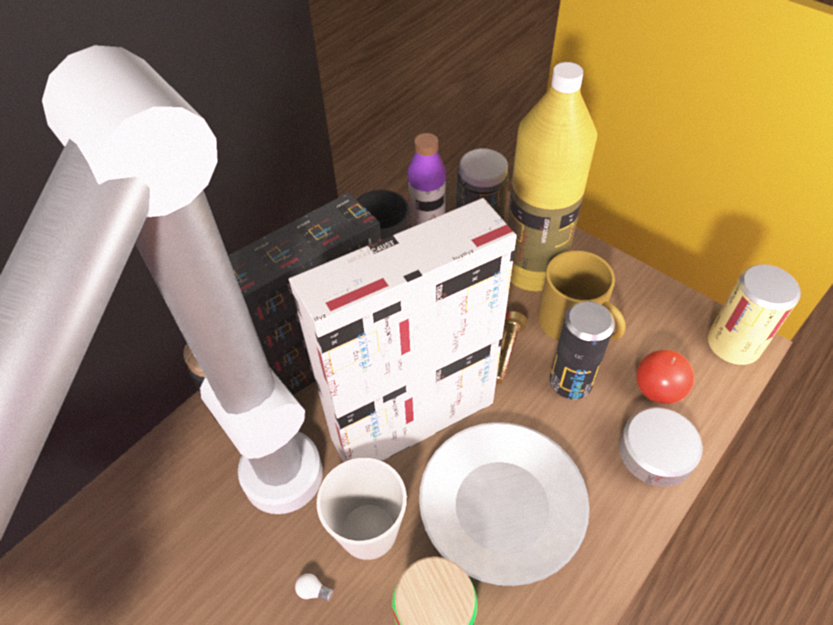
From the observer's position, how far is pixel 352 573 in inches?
27.97

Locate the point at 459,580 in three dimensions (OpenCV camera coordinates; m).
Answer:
(0.038, 0.238, 0.606)

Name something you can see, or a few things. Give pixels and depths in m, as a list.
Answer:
- can (659, 446): 0.751 m
- bulb (311, 588): 0.682 m

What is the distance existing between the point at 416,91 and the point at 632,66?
1.276 metres

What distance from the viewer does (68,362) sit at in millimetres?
350

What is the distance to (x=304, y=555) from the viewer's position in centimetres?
72.3

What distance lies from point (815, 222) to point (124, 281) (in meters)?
1.082

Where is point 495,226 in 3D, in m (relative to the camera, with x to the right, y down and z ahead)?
(0.069, -0.075, 0.595)

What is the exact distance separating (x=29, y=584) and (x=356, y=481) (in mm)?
357

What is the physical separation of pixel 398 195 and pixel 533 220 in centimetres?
19.3

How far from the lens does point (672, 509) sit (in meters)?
0.745

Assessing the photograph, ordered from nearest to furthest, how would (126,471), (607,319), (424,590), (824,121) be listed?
(424,590) < (607,319) < (126,471) < (824,121)

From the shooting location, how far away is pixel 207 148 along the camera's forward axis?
0.384m

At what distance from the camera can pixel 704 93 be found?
102.2 cm

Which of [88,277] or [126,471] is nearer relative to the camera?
[88,277]

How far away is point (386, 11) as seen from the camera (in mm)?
2553

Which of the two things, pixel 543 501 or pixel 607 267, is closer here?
pixel 543 501

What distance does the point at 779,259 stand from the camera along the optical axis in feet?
3.667
